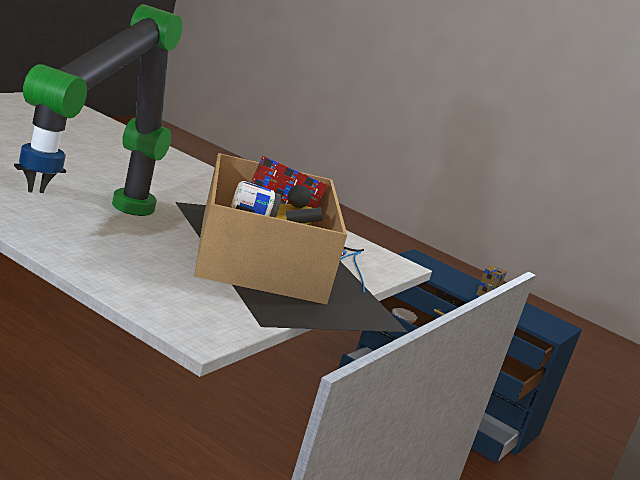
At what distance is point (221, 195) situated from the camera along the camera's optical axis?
7.521 feet

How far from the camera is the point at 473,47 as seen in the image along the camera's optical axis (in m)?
5.278

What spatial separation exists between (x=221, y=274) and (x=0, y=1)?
4.092 m

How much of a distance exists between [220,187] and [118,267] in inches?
18.56

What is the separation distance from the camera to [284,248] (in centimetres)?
193.5

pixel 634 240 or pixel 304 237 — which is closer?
pixel 304 237

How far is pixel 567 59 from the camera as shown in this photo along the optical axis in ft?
16.324

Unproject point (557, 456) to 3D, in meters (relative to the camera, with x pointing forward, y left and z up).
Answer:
(3.578, -0.949, -0.865)

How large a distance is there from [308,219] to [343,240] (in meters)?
0.135

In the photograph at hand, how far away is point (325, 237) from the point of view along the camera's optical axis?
1.932 meters

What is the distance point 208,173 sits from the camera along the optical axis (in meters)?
2.654

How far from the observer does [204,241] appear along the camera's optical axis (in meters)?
1.917

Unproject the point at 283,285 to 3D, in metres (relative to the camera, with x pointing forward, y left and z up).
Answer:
(1.966, 0.080, -0.100)

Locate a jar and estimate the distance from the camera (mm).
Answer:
(256,199), 2025 mm

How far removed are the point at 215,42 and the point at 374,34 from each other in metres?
1.314

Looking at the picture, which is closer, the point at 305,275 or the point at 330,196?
the point at 305,275

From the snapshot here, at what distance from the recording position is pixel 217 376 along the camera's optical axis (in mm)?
3468

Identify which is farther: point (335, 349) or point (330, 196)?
point (335, 349)

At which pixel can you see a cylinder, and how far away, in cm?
(305, 215), 203.5 cm
